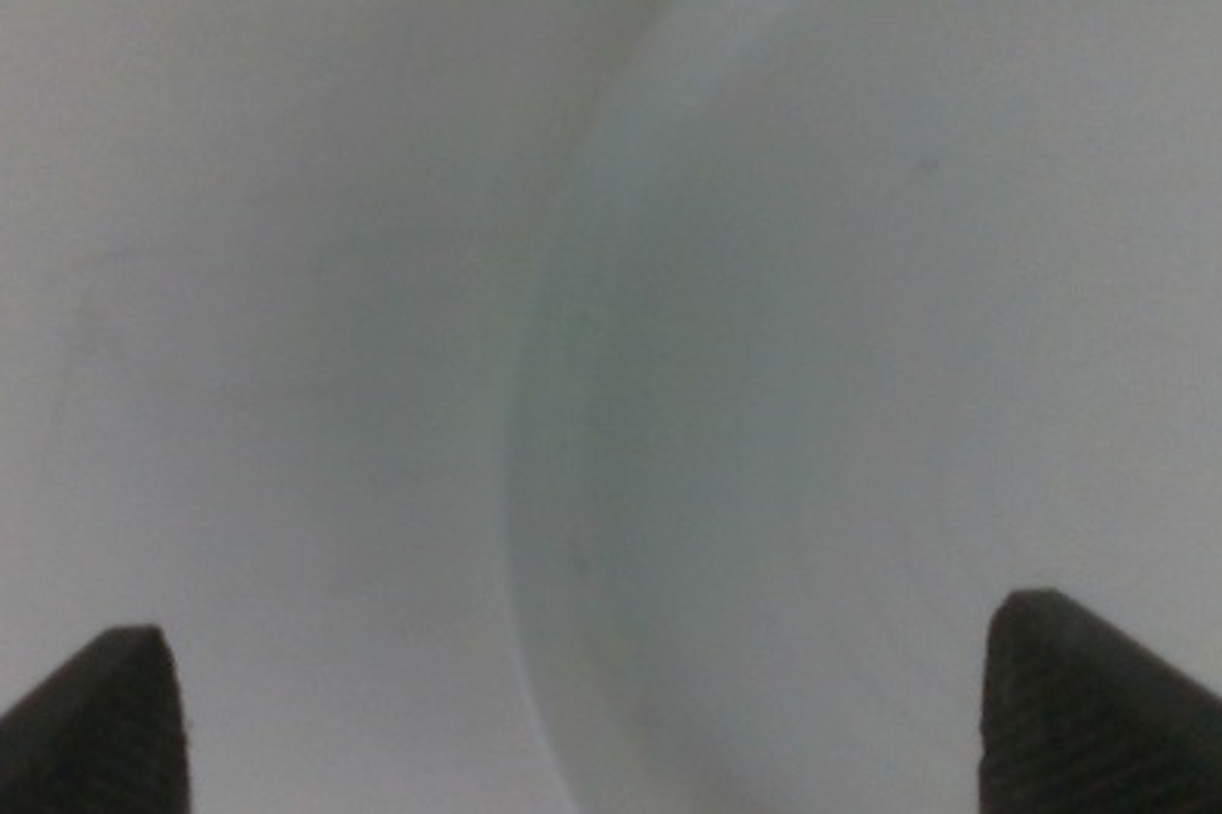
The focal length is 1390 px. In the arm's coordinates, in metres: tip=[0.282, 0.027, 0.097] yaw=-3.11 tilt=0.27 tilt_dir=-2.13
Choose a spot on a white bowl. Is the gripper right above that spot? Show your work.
White bowl: pixel (1042, 367)
Going straight down, the gripper lands at: (499, 518)
Offset right in the picture ≈ 0.078 m
Offset up in the picture ≈ 0.018 m
Picture right, in the arm's axes = (cos(yaw), sin(yaw)) = (cos(-3.11), sin(-3.11)) = (-1.000, -0.032)
Picture up, in the arm's axes = (-sin(yaw), cos(yaw)) = (0.032, -1.000)
Move = offset right * picture right + offset up * picture up = 0.078 * (-1.000, -0.032) + 0.018 * (0.032, -1.000) = (-0.077, -0.020) m
Target = tip + move = (0.282, 0.027) + (-0.077, -0.020) = (0.205, 0.007) m
Distance to move = sqrt((-0.077)^2 + (-0.020)^2) = 0.080 m
Lined up (within 0.02 m)? 0.080 >= 0.02, so no
